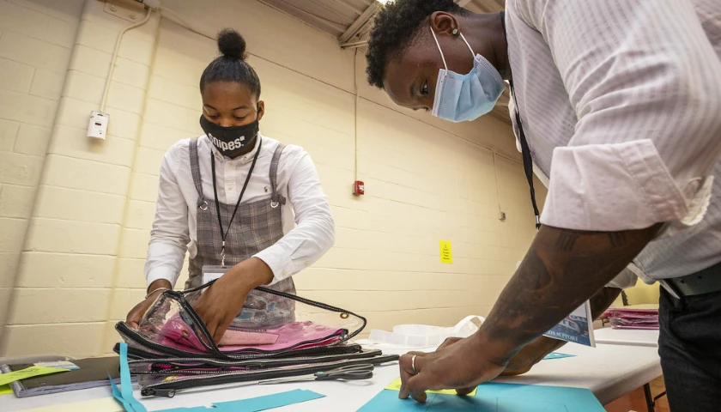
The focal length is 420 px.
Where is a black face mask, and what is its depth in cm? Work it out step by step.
Position in the image: (230, 136)
Opposite edges: (202, 130), (254, 140)
Size in the image = sqrt((254 - 202)^2 + (140 - 130)^2) = 53 px
Actual size ≈ 11.5 cm
Distance from the camera = focal length * actual size / size in the image = 420 * 11.5 / 53 = 91.1 cm
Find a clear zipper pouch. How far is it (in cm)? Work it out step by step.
Position in the image: (245, 331)
Opposite edges: (118, 330), (365, 323)
Size in the image = sqrt((365 - 118)^2 + (330 - 323)^2) = 247 px
Actual size ≈ 38.1 cm
Distance from the camera = focal length * actual size / size in the image = 420 * 38.1 / 247 = 64.8 cm
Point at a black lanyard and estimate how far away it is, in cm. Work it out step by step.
Position in the image: (523, 140)
Opposite edges: (500, 13), (538, 227)
Size in the image = sqrt((538 - 500)^2 + (227 - 13)^2) = 217 px
Actual size ≈ 28.7 cm
Distance from the camera = focal length * actual size / size in the image = 420 * 28.7 / 217 = 55.5 cm
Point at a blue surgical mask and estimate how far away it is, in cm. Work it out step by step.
Position in the image: (466, 89)
Opposite edges: (436, 116), (493, 66)
Size in the image = sqrt((493 - 436)^2 + (116 - 66)^2) = 76 px
Actual size ≈ 11.6 cm
Distance from the camera = focal length * actual size / size in the image = 420 * 11.6 / 76 = 64.1 cm
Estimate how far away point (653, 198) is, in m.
0.312
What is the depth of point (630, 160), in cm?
31.0
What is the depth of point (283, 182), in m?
0.981
